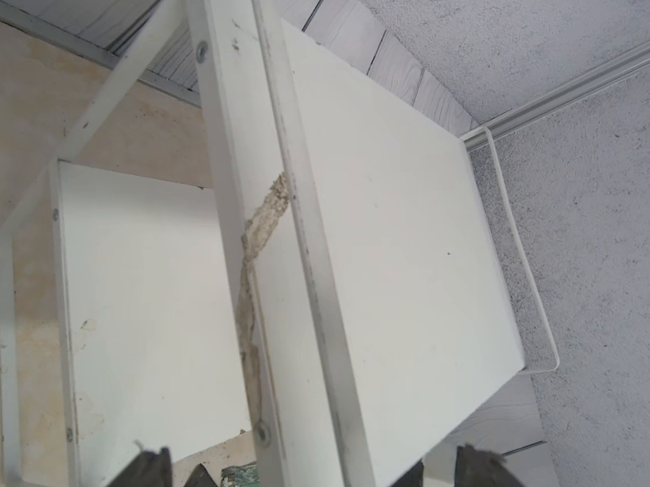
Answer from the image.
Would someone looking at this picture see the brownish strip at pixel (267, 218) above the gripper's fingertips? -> Yes.
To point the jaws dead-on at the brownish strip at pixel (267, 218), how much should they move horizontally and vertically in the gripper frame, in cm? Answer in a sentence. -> Move 1.2cm to the left and 3.4cm up.
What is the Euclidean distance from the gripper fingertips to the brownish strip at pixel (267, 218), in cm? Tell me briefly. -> Around 7.3cm to the brownish strip at pixel (267, 218).
